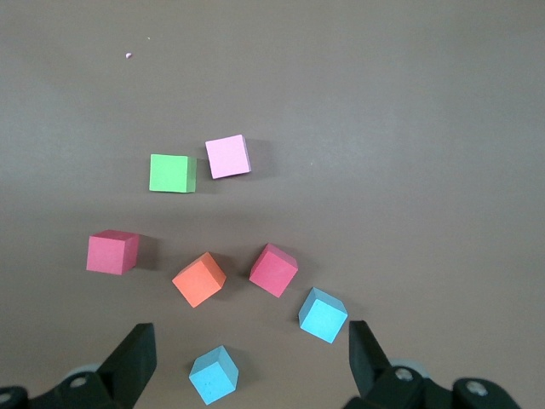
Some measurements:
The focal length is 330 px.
1. Would lining up on the orange block located at <201, 279> mean heading right? (Y/N)
N
2. How much space is there between your fingertips and the green block located at <173, 174>?
around 40.1 cm
3. Next target the pale pink block located at <227, 152>: what gripper-frame move gets the fingertips there?
left: 5.9 cm / up: 10.1 cm / forward: 36.6 cm
4. What distance along the pointing axis separates the jaws from the orange block located at <201, 279>?
around 37.1 cm
